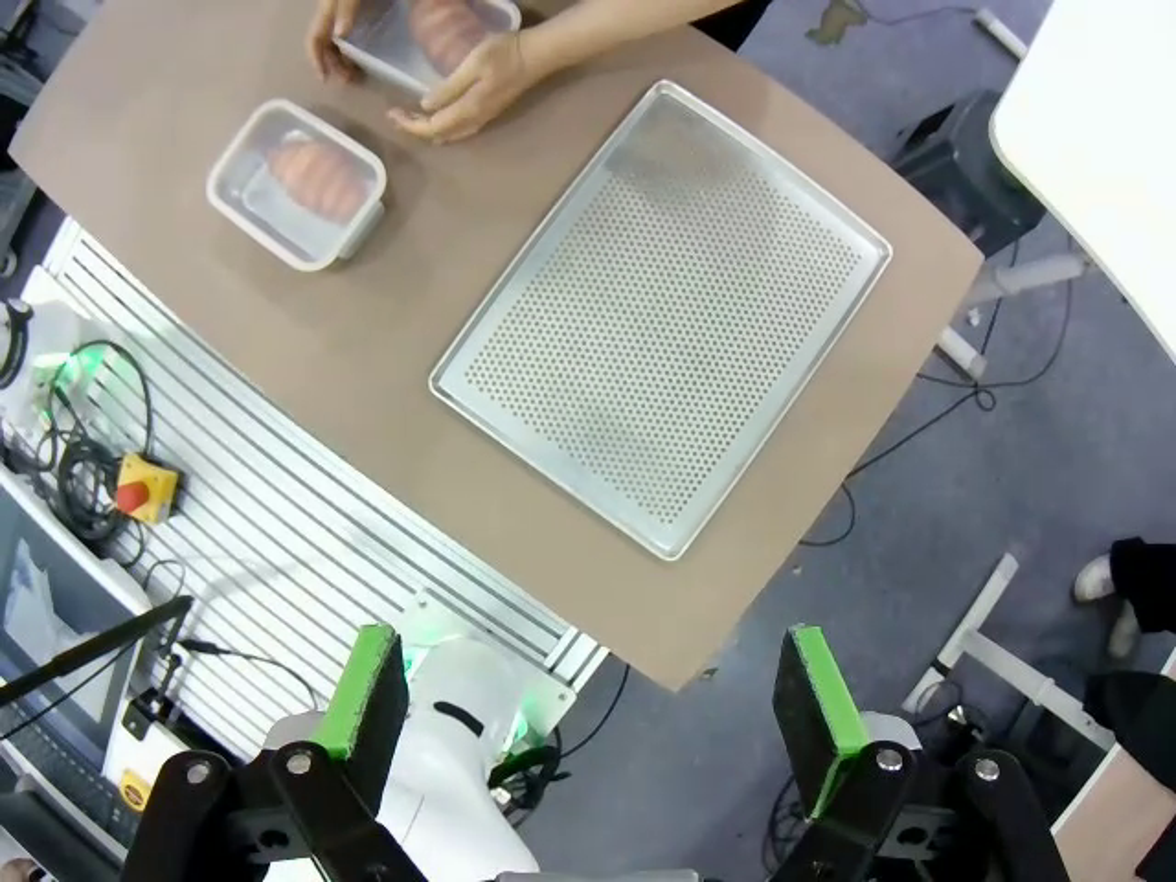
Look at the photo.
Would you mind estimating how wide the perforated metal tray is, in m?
about 0.309 meters

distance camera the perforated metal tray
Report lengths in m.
about 0.647 meters

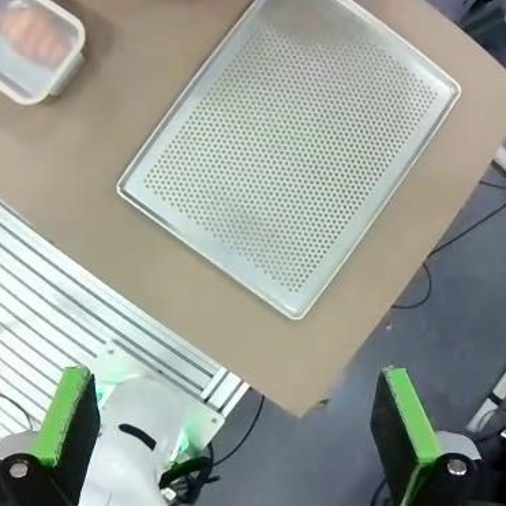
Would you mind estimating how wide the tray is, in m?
about 0.307 meters

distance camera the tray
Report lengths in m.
about 0.647 meters

